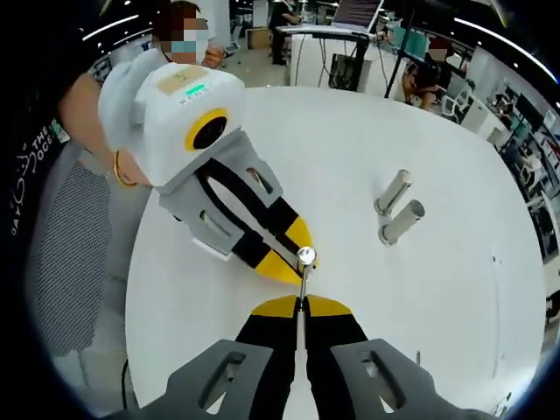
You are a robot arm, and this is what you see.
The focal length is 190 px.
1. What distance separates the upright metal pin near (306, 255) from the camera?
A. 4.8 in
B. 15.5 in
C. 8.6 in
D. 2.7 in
A
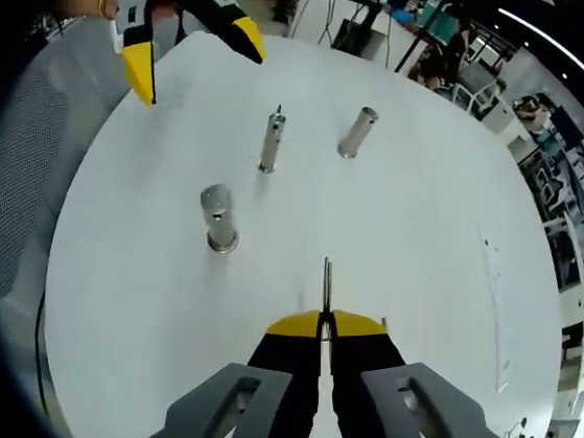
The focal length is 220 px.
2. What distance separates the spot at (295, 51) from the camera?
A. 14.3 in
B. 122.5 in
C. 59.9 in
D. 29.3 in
A
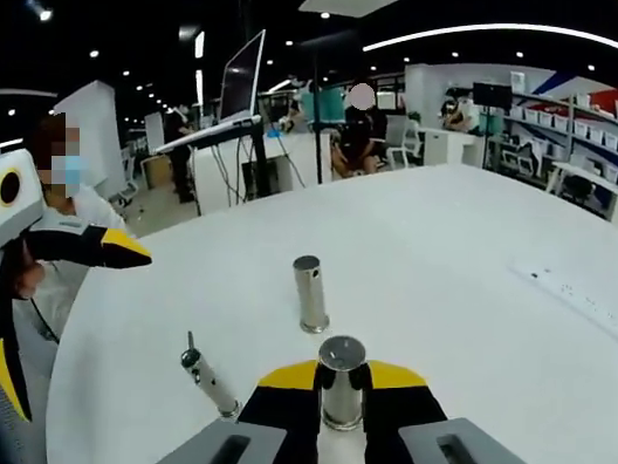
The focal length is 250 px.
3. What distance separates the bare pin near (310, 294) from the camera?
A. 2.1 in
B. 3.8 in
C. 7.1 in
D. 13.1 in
C
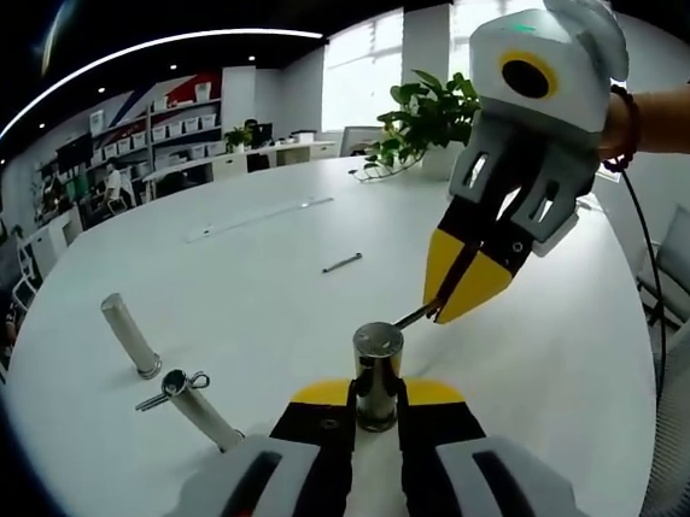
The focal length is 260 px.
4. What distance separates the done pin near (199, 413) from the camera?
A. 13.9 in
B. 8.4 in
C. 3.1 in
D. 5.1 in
C
